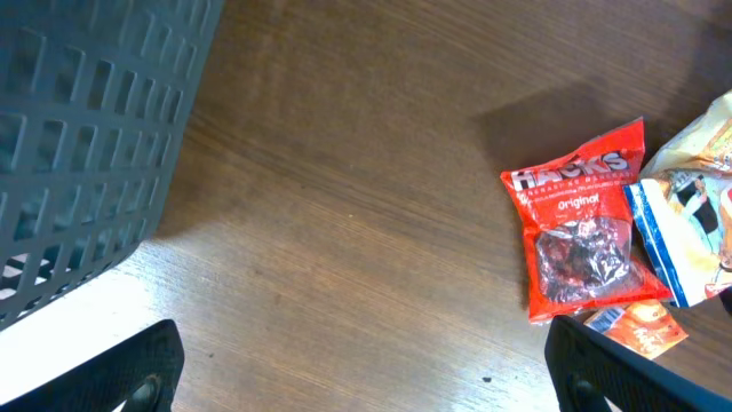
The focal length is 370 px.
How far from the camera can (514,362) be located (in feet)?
1.164

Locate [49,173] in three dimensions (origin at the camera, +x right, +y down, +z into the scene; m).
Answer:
(-0.163, -0.017, 0.188)

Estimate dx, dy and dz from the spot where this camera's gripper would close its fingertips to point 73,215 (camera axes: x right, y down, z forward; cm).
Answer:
(-17.5, -2.8, 12.5)

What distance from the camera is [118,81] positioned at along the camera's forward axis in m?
0.217

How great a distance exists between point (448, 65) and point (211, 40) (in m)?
0.217

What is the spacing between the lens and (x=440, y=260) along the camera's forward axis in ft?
1.147

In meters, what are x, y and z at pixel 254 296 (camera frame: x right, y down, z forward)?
(-0.110, 0.088, 0.361)

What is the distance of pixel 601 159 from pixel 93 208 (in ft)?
1.224

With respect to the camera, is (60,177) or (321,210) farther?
(321,210)

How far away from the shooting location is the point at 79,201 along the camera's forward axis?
0.727ft

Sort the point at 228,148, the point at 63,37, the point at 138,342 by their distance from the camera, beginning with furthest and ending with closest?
the point at 228,148, the point at 63,37, the point at 138,342

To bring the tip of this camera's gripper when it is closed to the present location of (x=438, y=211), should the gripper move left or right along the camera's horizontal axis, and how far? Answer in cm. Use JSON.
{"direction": "right", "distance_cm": 6.7}

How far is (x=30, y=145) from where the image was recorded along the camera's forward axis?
0.557 ft

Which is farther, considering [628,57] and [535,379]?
[535,379]

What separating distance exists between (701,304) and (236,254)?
0.440m

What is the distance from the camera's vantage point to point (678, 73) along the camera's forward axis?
0.325 metres

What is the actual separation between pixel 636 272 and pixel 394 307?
20.7 centimetres

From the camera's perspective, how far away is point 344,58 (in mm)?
338

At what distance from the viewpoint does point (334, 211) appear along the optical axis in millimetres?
350

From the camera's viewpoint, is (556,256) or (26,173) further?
(556,256)

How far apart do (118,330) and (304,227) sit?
219 millimetres

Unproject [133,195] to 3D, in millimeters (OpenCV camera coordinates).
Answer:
(-182, -9, 286)

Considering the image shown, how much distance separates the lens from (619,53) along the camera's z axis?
1.070 ft

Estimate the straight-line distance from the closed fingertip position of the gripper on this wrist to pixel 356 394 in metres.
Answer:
0.310

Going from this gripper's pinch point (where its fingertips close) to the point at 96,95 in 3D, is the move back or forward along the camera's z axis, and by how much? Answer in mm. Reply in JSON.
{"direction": "forward", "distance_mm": 109}

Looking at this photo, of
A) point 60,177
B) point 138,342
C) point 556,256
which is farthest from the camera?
point 556,256

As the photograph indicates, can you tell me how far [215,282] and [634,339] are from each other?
0.382m
